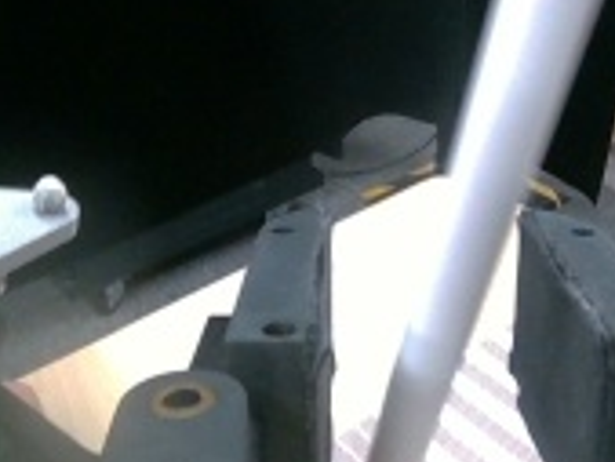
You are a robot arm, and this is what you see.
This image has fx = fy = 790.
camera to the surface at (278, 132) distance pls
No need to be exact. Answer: Approximately 5 ft
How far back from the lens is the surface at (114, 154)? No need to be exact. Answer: Approximately 5 ft
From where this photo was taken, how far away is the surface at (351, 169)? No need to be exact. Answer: Approximately 6 ft
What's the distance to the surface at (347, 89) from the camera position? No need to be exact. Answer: Approximately 6 ft
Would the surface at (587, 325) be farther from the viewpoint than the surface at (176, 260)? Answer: No
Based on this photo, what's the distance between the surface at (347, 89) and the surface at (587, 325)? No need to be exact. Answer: Approximately 6 ft
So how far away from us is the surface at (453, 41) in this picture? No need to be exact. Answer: Approximately 5 ft
